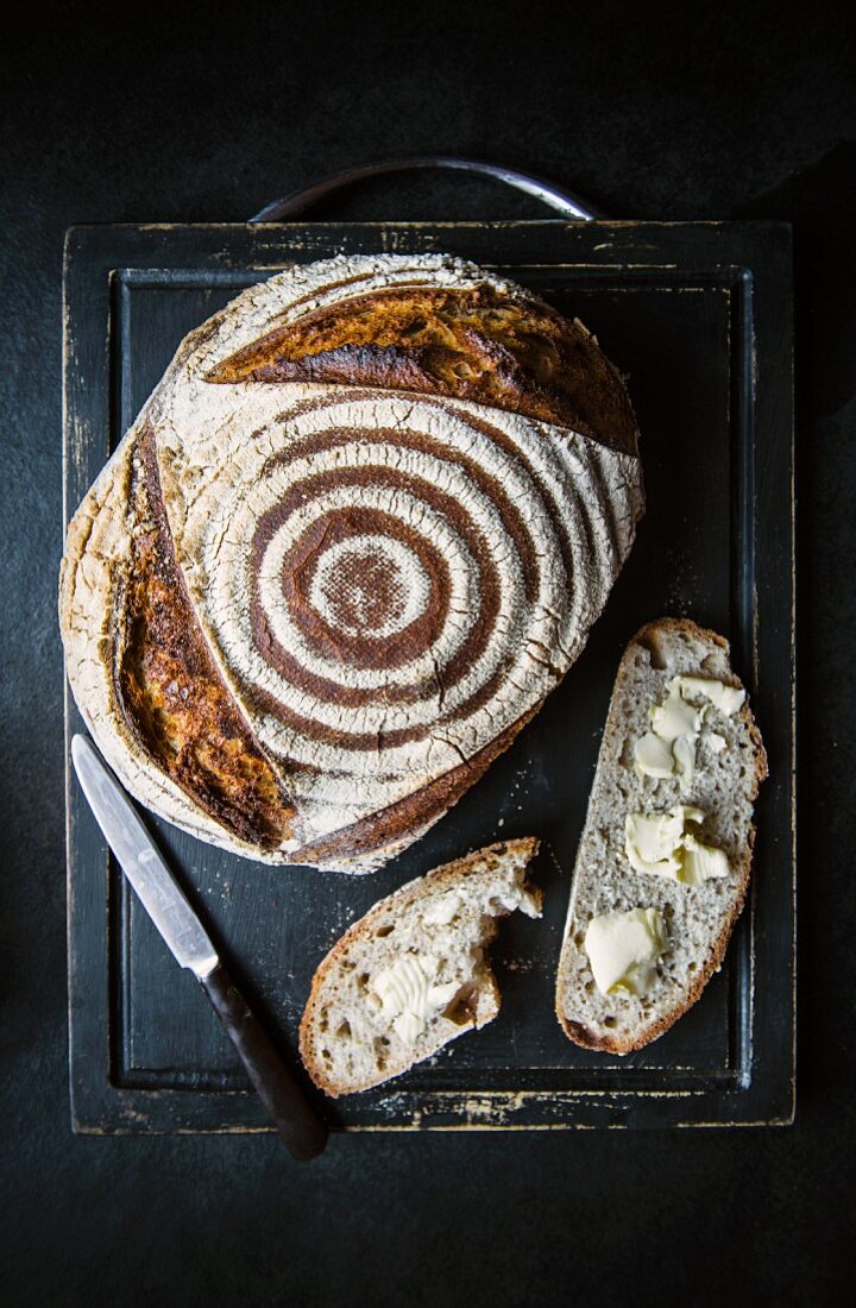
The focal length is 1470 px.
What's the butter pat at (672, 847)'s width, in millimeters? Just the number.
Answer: 33
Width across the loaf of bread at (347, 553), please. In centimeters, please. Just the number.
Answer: 25.2
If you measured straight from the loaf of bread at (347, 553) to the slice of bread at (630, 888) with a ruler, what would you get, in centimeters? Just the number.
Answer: 21.0
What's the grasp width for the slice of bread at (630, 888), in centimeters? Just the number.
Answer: 7.6
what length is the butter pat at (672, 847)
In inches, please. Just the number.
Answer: 2.0
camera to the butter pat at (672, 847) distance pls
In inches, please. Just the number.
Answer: 25.7
